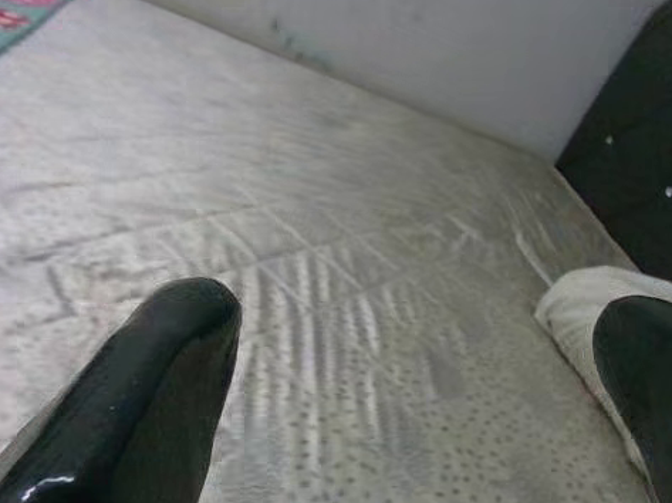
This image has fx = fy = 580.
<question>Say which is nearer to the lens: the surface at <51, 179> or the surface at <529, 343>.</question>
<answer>The surface at <51, 179>, it seems.</answer>
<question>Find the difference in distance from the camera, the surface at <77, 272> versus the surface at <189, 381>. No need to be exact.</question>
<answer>500 millimeters more distance.</answer>
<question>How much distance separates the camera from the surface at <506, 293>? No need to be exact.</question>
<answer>Around 883 millimeters.</answer>
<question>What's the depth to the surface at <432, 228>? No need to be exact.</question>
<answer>Around 964 millimeters.</answer>
